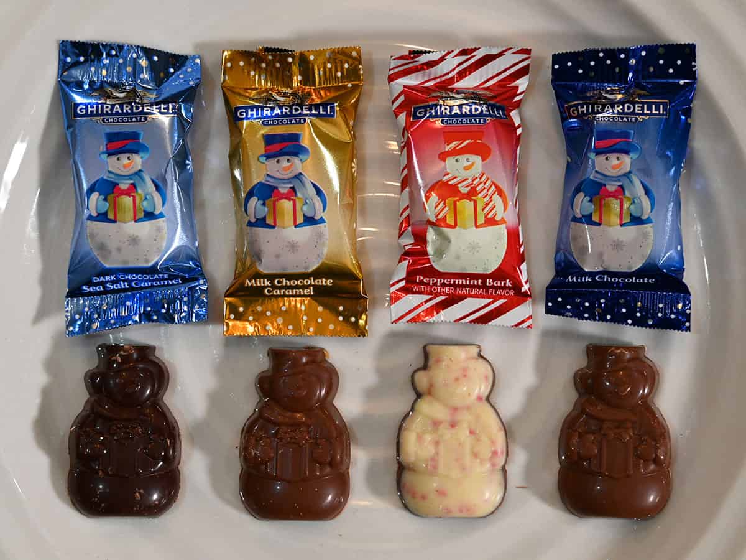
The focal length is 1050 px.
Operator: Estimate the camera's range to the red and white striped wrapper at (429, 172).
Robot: Around 29.3 centimetres.
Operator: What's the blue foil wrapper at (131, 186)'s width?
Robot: Around 3.3 centimetres.
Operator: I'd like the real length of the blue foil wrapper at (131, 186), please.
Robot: Around 7.8 centimetres.
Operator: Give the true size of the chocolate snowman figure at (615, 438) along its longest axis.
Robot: Around 4.6 centimetres.
